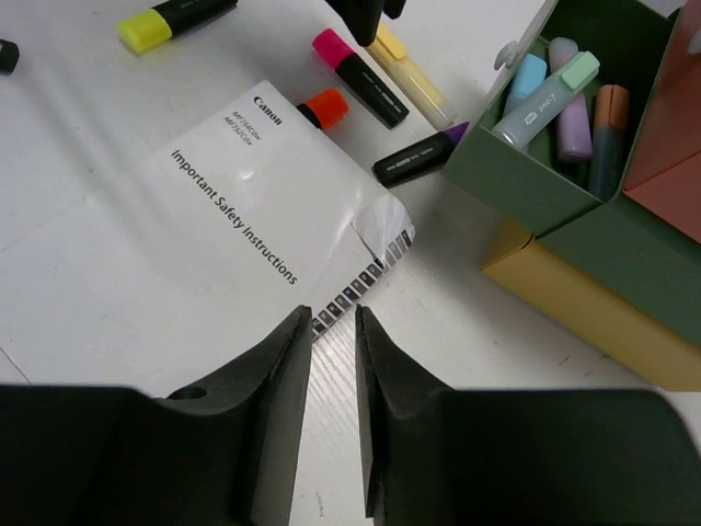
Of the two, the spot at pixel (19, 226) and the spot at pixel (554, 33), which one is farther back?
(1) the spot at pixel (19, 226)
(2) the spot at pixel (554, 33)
2
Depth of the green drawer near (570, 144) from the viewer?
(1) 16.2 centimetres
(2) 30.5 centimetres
2
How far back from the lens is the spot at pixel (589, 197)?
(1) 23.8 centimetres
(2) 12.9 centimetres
1
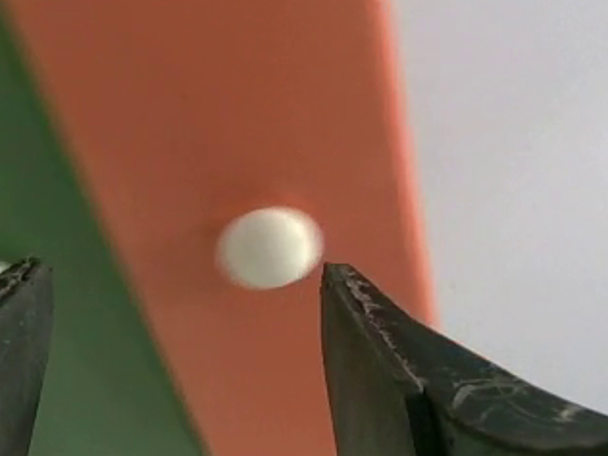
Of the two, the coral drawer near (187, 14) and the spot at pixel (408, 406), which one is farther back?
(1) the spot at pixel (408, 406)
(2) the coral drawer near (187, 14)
2
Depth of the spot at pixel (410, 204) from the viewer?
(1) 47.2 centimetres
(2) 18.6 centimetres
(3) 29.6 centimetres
2
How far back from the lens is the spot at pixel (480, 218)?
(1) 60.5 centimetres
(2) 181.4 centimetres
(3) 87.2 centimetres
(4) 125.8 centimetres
1
